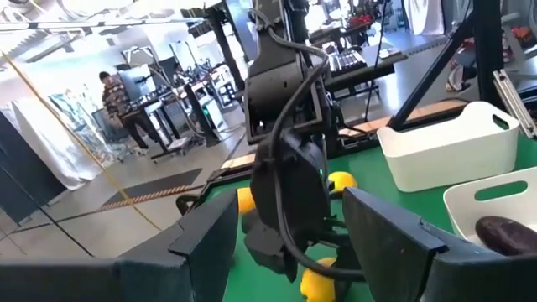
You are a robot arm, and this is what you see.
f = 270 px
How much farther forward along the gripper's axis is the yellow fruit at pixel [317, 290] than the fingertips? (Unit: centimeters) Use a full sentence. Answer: The gripper's remaining advance to be level with the yellow fruit at pixel [317, 290] is 16.0 cm.
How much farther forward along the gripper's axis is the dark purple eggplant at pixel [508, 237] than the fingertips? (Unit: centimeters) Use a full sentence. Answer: The gripper's remaining advance to be level with the dark purple eggplant at pixel [508, 237] is 15.2 cm.
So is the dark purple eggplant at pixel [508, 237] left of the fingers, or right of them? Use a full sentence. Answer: Compared with the jaws, the dark purple eggplant at pixel [508, 237] is off to the right.
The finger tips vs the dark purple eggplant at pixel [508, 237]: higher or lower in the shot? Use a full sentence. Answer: The finger tips are higher in the shot.
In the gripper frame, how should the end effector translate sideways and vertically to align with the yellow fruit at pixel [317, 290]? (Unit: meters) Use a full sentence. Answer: In the gripper frame, pointing the fingers straight at the yellow fruit at pixel [317, 290] calls for a shift of 0.047 m right and 0.217 m down.
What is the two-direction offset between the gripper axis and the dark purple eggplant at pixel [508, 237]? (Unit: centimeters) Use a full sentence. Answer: The in-plane displacement from the gripper axis to the dark purple eggplant at pixel [508, 237] amounts to 25.0 cm right and 13.3 cm down.
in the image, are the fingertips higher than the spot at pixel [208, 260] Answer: Yes.
